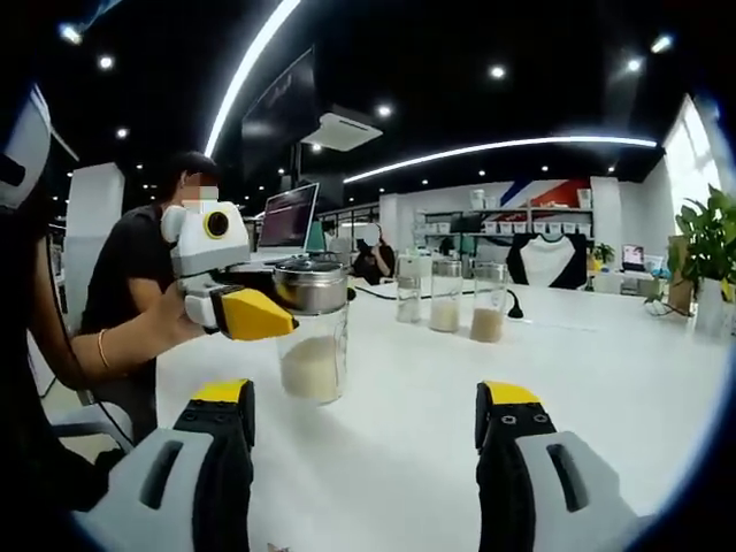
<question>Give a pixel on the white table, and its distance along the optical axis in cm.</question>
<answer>460,401, 19.8 centimeters</answer>
